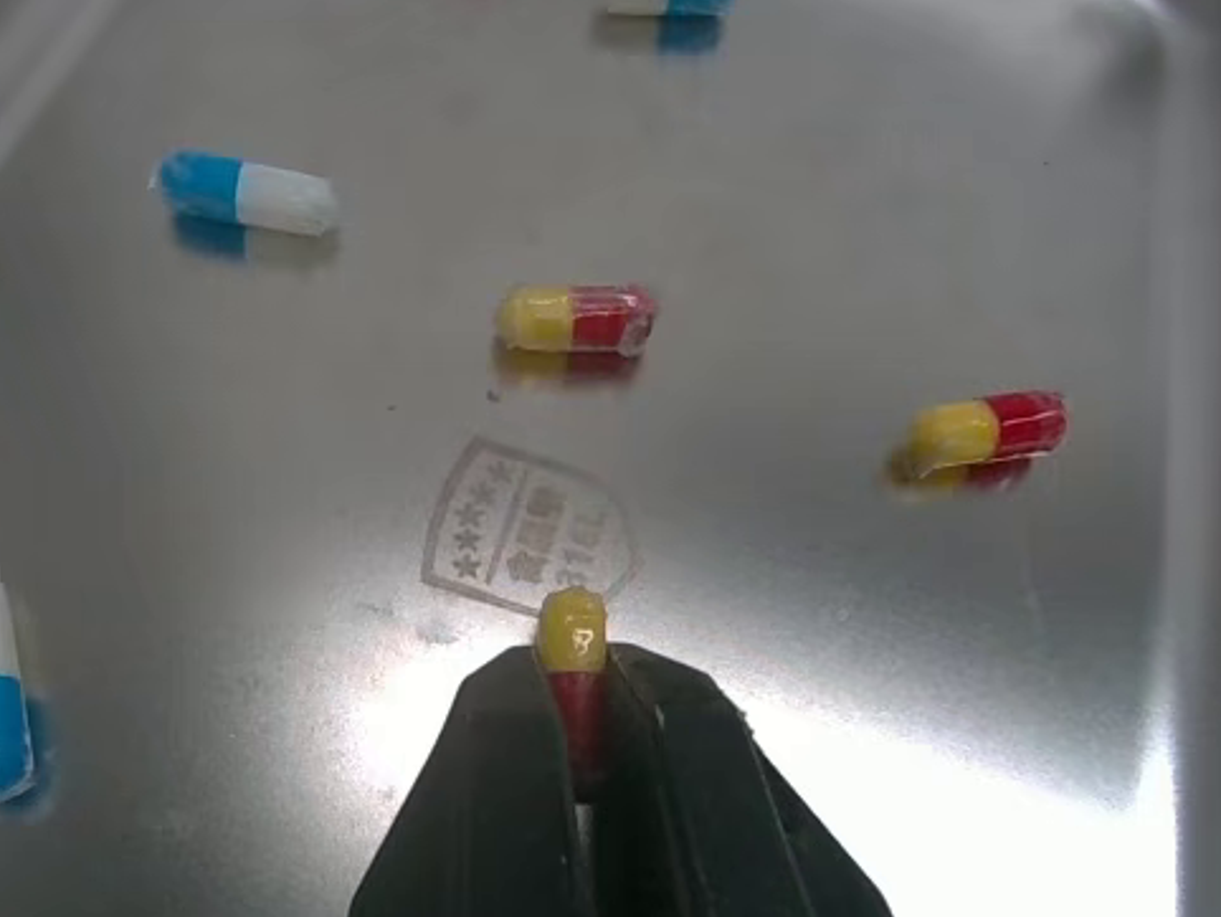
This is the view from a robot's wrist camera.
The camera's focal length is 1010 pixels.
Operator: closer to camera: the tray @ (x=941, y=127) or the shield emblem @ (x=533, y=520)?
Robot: shield emblem
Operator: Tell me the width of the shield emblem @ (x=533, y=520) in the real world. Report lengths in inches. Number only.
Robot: 0.9
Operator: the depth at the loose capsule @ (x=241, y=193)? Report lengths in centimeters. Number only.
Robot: 12.7
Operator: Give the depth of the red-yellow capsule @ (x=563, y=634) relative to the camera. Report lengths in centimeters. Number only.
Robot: 10.4
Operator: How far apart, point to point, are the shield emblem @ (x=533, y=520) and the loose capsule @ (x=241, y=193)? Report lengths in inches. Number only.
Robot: 2.3
